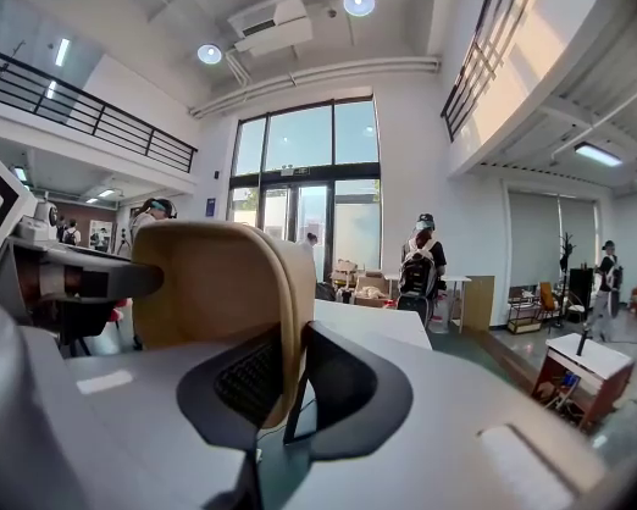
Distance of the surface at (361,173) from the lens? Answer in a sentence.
The surface at (361,173) is at a depth of 3.08 m.
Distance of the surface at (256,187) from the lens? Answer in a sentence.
The surface at (256,187) is at a depth of 3.64 m.
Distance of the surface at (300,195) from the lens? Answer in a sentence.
The surface at (300,195) is at a depth of 3.49 m.
